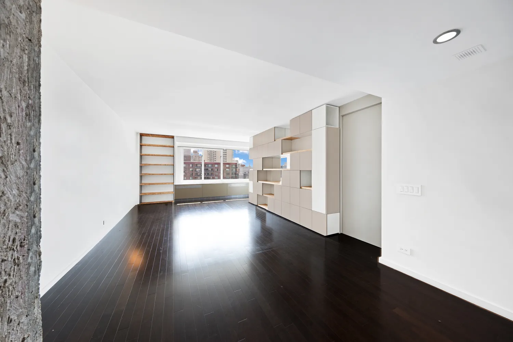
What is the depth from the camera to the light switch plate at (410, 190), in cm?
230.7
